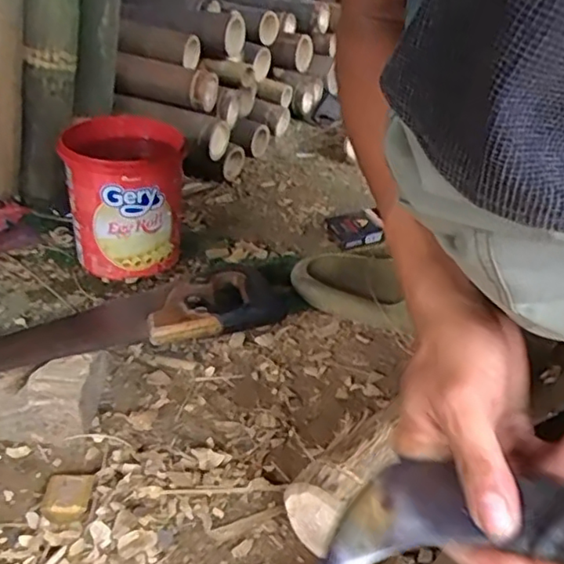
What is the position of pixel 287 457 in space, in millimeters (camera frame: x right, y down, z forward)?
(5, 152, 522)

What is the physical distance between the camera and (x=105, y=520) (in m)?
0.451

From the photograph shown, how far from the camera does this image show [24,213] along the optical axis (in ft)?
2.568

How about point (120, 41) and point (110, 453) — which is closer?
point (110, 453)

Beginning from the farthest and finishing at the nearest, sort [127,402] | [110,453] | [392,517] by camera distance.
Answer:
[127,402] > [110,453] > [392,517]

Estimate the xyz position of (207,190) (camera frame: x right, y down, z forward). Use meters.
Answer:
(-0.119, -0.143, 0.971)

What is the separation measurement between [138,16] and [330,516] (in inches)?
33.88

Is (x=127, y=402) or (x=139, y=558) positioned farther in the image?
(x=127, y=402)

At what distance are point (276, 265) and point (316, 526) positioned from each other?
39.2 centimetres

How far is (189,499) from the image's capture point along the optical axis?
477 millimetres

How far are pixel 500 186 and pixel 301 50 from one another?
1089 mm

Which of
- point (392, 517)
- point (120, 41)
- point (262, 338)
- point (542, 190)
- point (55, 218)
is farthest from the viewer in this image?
point (120, 41)

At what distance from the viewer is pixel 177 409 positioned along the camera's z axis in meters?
0.571

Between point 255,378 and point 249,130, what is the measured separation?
0.637 m

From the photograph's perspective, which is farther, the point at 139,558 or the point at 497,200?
the point at 139,558

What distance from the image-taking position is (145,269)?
73.9cm

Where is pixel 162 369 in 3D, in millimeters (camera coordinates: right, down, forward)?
(-121, 89, 612)

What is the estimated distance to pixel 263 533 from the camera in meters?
0.456

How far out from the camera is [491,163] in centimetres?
19.2

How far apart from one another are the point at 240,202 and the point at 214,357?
1.250 ft

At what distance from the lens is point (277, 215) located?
3.039 feet

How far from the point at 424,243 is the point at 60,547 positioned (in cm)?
33.4

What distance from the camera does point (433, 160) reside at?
0.216 metres
